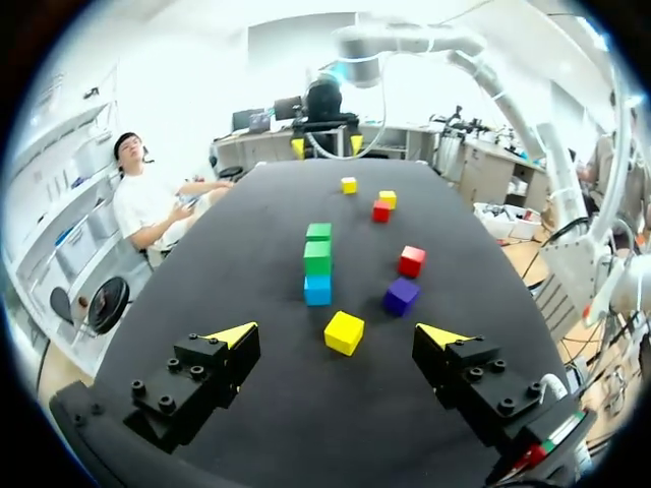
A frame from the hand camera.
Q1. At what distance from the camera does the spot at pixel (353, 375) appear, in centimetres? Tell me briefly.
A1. Maybe 19 cm.

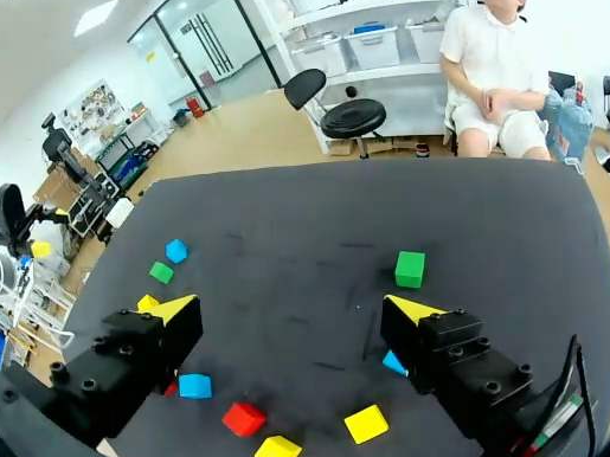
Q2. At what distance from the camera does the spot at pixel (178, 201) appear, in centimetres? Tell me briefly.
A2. Maybe 60 cm.

